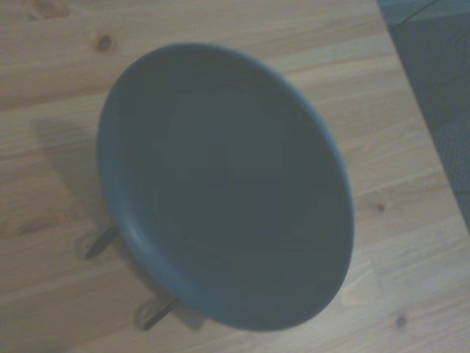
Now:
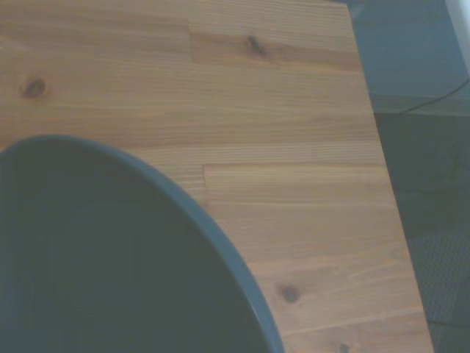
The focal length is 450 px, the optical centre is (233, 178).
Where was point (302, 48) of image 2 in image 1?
out of view
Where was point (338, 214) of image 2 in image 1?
[361, 104]
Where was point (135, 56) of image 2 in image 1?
[173, 3]
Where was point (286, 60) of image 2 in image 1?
out of view
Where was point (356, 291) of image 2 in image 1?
[385, 161]
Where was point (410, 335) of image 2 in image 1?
[434, 189]
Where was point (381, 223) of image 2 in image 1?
[398, 105]
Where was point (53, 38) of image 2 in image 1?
[107, 0]
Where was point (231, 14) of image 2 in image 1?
out of view
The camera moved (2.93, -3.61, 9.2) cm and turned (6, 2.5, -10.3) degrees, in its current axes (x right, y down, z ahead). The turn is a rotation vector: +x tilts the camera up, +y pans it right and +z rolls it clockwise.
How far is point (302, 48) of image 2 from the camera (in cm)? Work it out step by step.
In image 1: out of view, so can't triangulate
Depth ≈ 44.2 cm
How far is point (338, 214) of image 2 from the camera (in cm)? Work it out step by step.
In image 1: (361, 104)
Lens distortion: small
Without the rotation = (361, 104) rotated by (-6, -2.5, 10.3) degrees = (346, 174)
Parallax in y = 174 − 214 = -40 px
Pixels from centre = 174 − 178 = -4 px
Depth = (focal length × move down − pixels from centre × move ahead) ÷ parallax = (450 × (-3.61) − (-4) × 9.2) ÷ (-40) = (-1624.5 − (-36.8)) ÷ (-40) = -1587.7 ÷ (-40) = 39.7 cm
